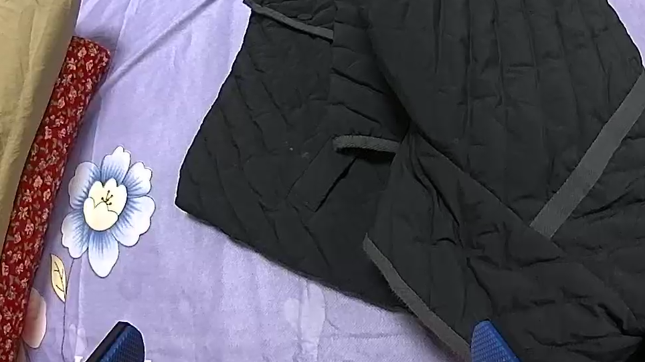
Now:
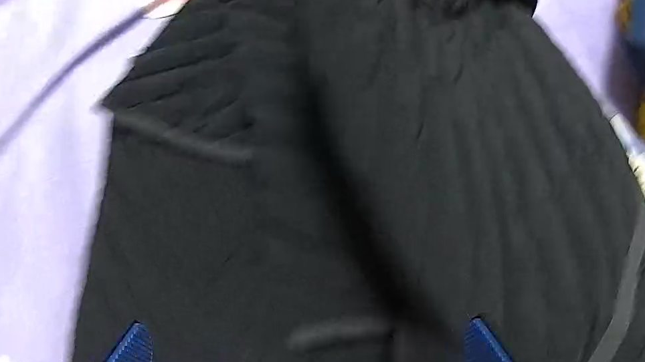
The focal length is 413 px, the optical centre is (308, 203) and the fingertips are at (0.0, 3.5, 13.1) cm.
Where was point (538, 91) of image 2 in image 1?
out of view
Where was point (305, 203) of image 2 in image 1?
[358, 58]
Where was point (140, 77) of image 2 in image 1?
out of view
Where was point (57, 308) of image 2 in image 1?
[190, 131]
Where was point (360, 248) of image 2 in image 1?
[389, 89]
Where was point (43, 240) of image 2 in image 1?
[193, 89]
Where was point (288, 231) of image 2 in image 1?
[346, 78]
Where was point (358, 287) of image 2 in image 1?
[384, 114]
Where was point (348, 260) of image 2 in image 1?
[379, 96]
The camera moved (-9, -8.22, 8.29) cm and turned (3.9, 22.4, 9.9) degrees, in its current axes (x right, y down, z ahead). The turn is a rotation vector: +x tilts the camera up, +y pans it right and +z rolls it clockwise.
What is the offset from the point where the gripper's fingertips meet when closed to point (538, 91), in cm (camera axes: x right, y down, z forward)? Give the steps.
In image 1: out of view, so can't triangulate
Depth ≈ 17.8 cm
Right of the camera ≈ 11.5 cm
Down from the camera ≈ -5.6 cm
From the fingertips = (right, down, depth) - fingertips = (11.5, -5.6, 17.8) - (0.0, 3.5, 13.1) = (11.5, -9.1, 4.7) cm
Between the fingers? no
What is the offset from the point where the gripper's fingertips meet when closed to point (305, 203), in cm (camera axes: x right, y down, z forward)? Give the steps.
In image 1: (358, 58)
Lens distortion: small
With the camera's turn undone = (358, 58) rotated by (-3.9, -22.4, -9.9) degrees = (171, 92)
Shift in x = 171 - 305 = -134 px
Pixels from centre = 171 - 308 = -137 px
Depth = (focal length · move right - pixels from centre · move ahead) / shift = (413 · (-9) - (-137) · 8.29) / (-134) = (-3717 - (-1135.73)) / (-134) = -2581.27 / (-134) = 19.3 cm
Right of the camera = (x - centre x) · depth / focal length = (305 - 308) · 19.3 / 413 = -0.1 cm
Down from the camera = (y - centre y) · depth / focal length = (203 - 203) · 19.3 / 413 = 0.0 cm
From the fingertips = (right, down, depth) - fingertips = (-0.1, 0.0, 19.3) - (0.0, 3.5, 13.1) = (-0.1, -3.5, 6.2) cm
Between the fingers? no
